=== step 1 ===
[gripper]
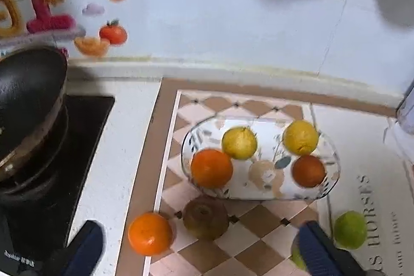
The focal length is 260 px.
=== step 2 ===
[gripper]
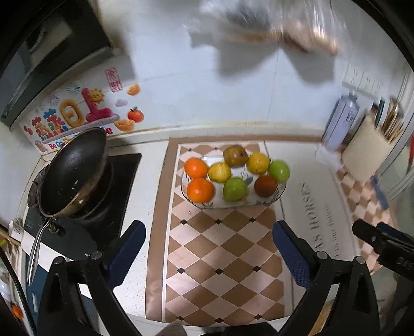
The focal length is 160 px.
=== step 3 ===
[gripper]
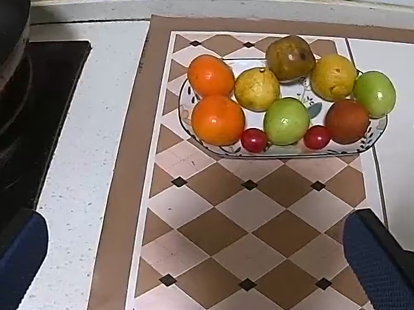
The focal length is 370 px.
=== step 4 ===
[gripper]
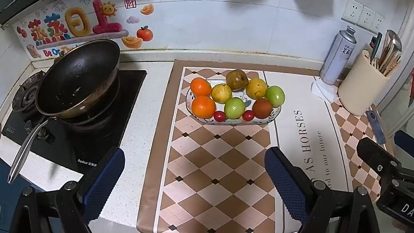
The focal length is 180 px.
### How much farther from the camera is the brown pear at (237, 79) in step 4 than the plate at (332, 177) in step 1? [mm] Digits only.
67

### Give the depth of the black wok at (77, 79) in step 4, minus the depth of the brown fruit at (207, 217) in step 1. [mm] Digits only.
178

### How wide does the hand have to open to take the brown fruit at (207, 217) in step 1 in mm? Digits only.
58

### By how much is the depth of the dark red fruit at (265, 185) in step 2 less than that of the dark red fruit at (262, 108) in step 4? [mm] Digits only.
79

